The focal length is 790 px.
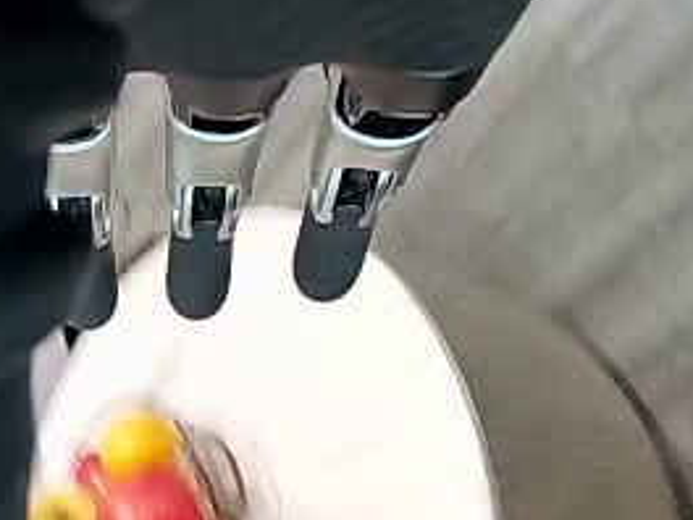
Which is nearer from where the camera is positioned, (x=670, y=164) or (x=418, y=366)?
(x=418, y=366)

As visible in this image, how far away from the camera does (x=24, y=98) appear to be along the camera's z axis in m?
0.05

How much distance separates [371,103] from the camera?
0.426 ft

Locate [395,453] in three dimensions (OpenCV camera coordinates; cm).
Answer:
(2.9, 11.6, 48.8)

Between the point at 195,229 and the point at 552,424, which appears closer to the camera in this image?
the point at 195,229

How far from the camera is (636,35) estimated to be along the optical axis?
79.5 cm

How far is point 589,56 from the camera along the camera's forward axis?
2.690 ft

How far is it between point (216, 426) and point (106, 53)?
1.851 ft

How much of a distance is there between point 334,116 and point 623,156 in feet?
2.21

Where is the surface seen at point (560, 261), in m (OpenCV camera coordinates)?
(0.182, 0.006, 0.788)

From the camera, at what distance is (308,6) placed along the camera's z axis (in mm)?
83

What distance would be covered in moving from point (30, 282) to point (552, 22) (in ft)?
2.78

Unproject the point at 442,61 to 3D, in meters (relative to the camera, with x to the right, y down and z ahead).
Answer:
(0.010, -0.022, 0.102)

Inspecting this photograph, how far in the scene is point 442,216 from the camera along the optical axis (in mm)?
888

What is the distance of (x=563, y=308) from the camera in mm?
775

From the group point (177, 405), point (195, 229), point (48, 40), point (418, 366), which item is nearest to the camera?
point (48, 40)

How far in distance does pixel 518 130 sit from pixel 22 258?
82.0cm

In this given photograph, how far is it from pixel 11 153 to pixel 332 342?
49.1 cm

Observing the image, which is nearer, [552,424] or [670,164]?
[552,424]

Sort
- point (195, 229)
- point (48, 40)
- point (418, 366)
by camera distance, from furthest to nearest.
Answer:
point (418, 366) → point (195, 229) → point (48, 40)

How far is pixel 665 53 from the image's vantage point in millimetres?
771

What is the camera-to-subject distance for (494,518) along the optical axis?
462mm
